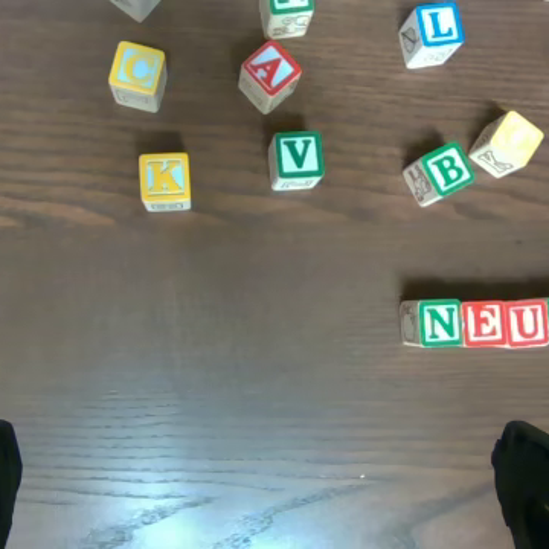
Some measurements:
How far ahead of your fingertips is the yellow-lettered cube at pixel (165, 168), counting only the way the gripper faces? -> approx. 23.4 cm
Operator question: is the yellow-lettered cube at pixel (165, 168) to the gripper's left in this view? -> yep
